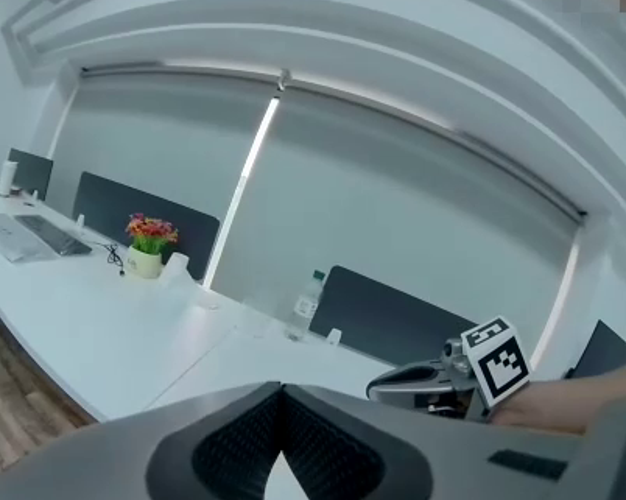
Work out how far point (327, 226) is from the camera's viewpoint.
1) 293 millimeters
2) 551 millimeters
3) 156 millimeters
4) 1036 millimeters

4

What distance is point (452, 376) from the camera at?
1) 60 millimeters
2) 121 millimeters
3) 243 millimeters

3

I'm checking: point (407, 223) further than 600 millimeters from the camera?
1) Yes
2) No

1

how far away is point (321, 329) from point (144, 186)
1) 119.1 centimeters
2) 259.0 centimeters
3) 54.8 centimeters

1

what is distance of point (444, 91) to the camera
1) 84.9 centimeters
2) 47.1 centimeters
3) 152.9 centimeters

1

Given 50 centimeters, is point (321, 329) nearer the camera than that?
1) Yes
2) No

2

